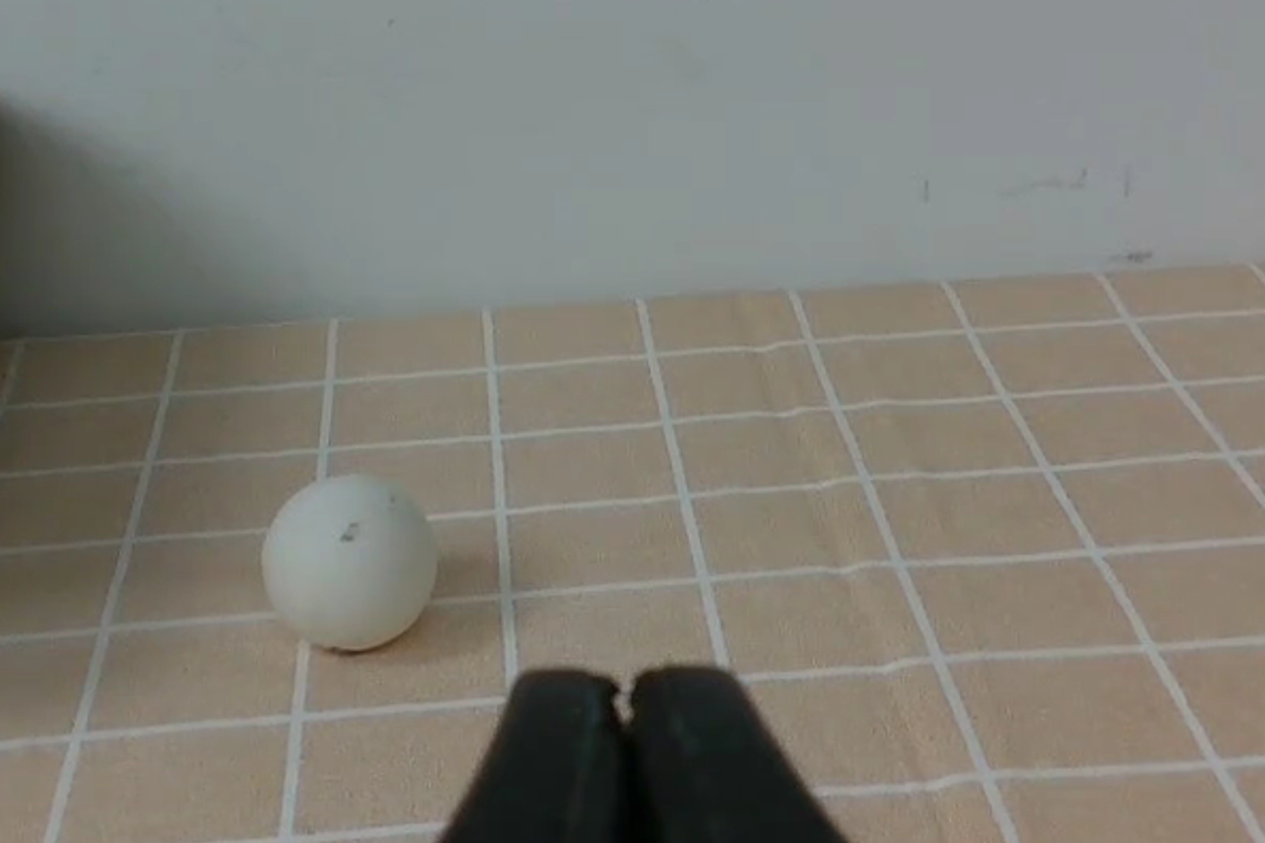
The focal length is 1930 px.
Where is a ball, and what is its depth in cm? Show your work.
Location: (355, 538)
Edge pixels: (263, 563), (436, 563)
Span in pixels = 436 - 263 = 173 px
Physical span ≈ 3.8 cm
Depth = focal length · physical span / span in pixels = 1930 · 3.8 / 173 = 42.4 cm
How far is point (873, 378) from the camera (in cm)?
55.2
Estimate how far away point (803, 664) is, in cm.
43.3
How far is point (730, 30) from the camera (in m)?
0.57
